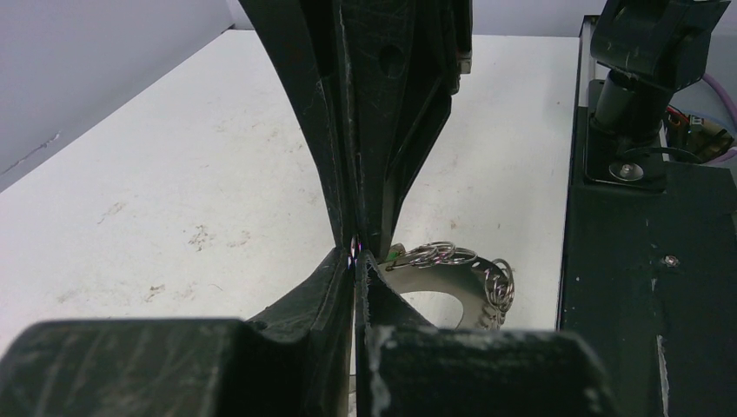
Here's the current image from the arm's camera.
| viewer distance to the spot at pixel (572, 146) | 42.6 centimetres |
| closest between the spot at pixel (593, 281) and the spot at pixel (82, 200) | the spot at pixel (593, 281) |
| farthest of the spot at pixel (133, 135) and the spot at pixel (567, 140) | the spot at pixel (133, 135) |
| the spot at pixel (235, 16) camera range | 88.0 centimetres |
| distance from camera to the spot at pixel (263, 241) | 38.7 centimetres |
